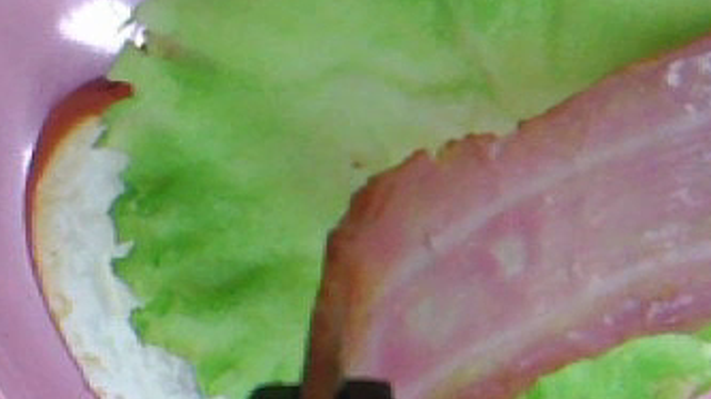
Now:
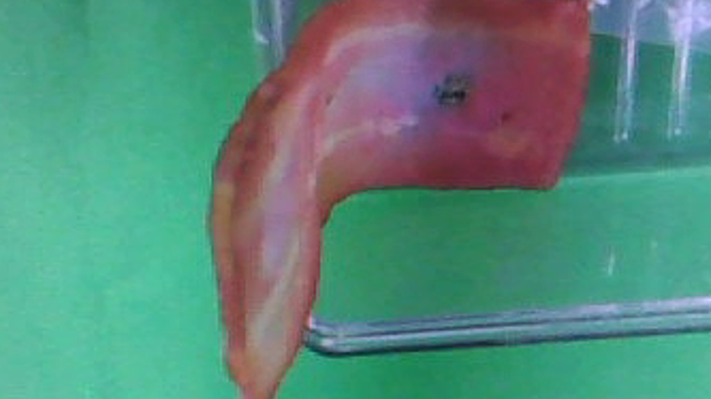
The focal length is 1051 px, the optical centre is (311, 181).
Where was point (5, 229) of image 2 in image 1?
out of view
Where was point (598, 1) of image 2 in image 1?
out of view
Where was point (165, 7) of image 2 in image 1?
out of view
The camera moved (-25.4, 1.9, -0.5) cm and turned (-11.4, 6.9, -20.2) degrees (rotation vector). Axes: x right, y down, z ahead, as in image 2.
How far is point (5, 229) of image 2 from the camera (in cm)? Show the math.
In image 1: out of view, so can't triangulate
Depth by eye ~ 23.2 cm
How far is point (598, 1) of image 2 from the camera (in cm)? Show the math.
In image 1: out of view, so can't triangulate
Depth by eye ~ 20.9 cm
